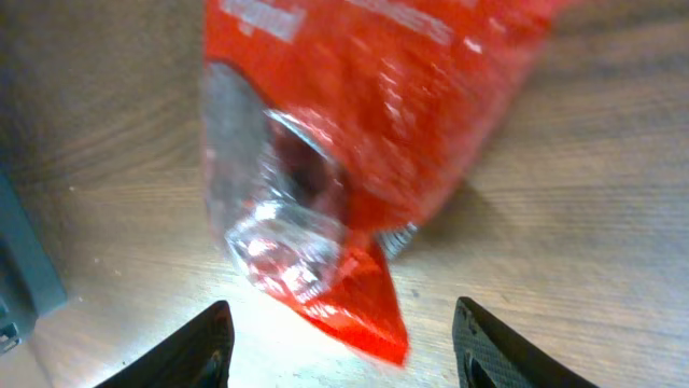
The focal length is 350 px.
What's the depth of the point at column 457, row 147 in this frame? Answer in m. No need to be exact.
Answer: 0.10
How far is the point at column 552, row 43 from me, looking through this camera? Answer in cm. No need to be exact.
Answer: 8
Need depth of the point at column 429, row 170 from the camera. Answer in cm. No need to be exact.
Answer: 11
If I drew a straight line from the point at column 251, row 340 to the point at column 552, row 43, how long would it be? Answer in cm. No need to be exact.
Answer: 20
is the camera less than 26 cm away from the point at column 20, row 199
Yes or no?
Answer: No
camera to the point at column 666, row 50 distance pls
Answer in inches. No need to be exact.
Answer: 3
